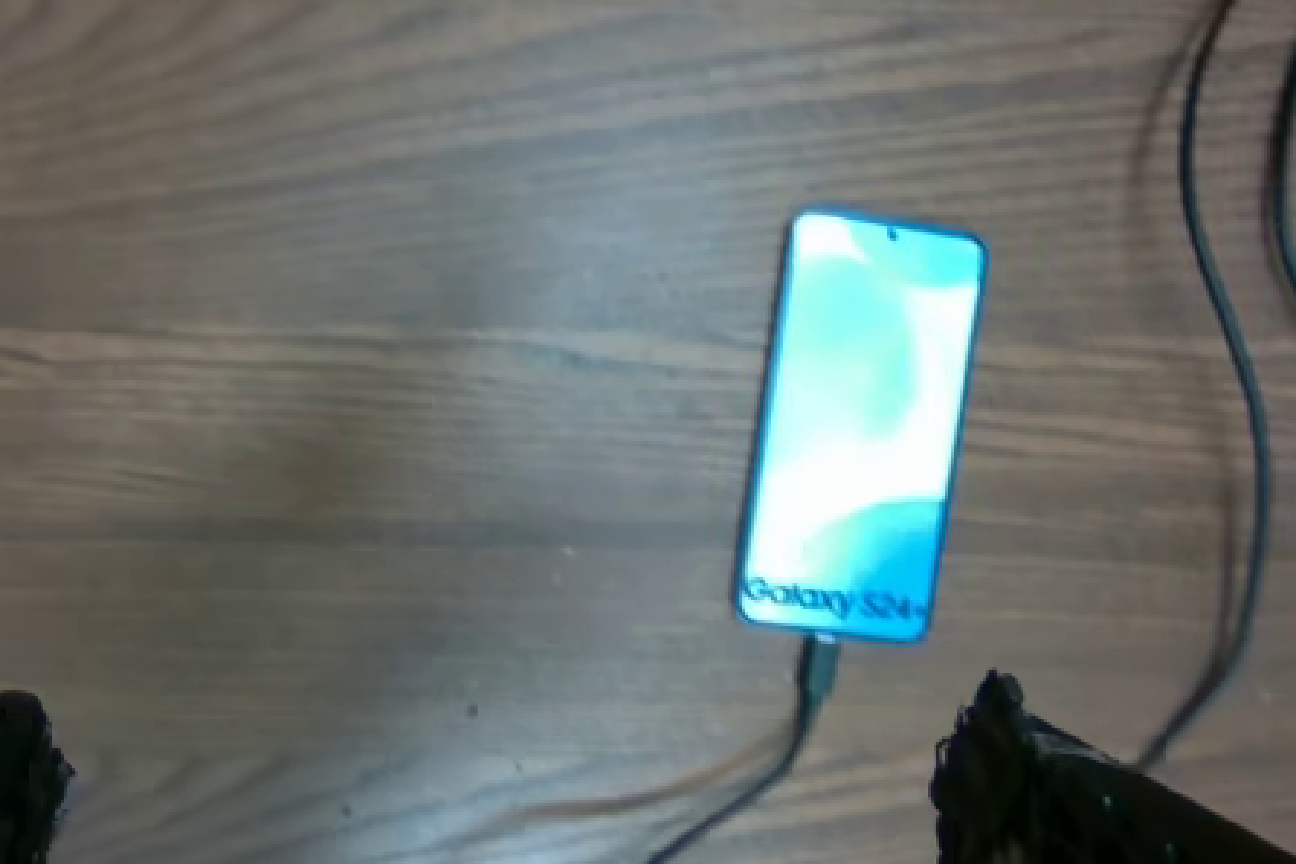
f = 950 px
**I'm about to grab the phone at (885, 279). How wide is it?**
8 centimetres

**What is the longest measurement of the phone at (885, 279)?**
16 centimetres

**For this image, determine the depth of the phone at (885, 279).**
35 centimetres

